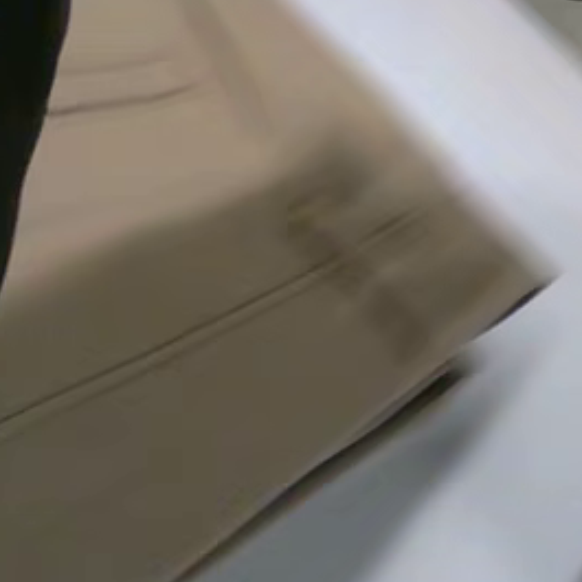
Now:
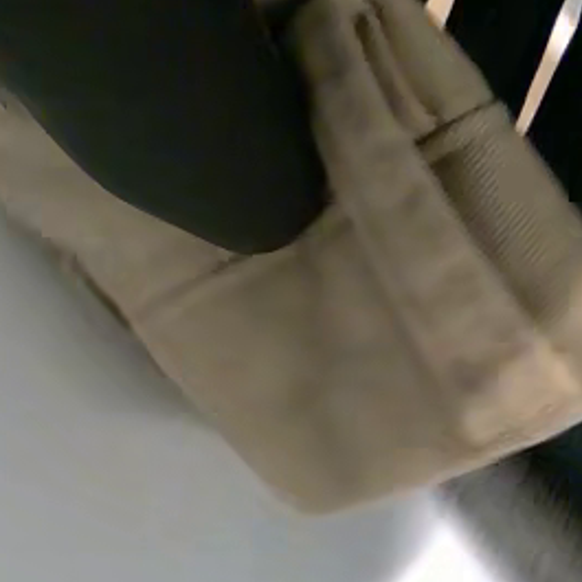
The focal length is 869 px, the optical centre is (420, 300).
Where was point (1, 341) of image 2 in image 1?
out of view
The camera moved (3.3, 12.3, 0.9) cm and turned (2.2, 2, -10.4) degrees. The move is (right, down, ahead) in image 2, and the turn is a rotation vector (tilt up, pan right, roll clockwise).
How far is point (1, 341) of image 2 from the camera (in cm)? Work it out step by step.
In image 1: out of view, so can't triangulate
Depth by eye: about 14.5 cm
